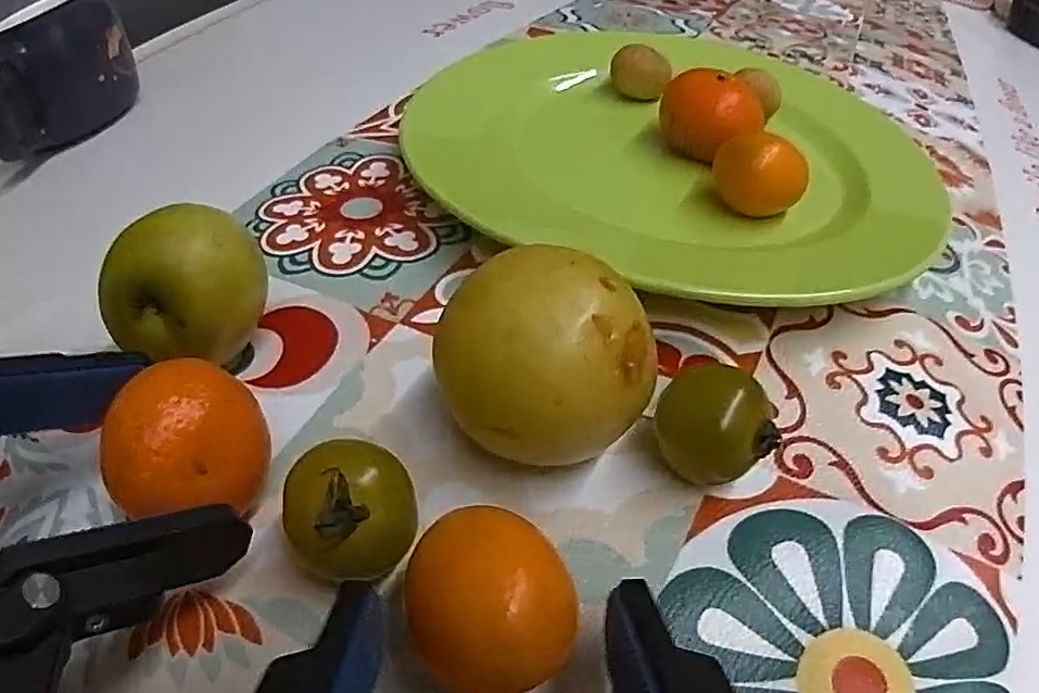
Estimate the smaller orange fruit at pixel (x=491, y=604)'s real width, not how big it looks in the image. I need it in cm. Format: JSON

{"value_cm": 3}

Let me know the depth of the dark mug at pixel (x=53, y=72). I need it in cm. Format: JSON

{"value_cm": 27}

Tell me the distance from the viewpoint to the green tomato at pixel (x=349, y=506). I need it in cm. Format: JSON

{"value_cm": 13}

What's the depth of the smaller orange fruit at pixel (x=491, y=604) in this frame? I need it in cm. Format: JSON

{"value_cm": 11}

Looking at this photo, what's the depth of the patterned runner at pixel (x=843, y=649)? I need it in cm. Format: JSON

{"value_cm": 13}

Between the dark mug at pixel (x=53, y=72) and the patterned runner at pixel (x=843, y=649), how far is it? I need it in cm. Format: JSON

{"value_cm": 42}

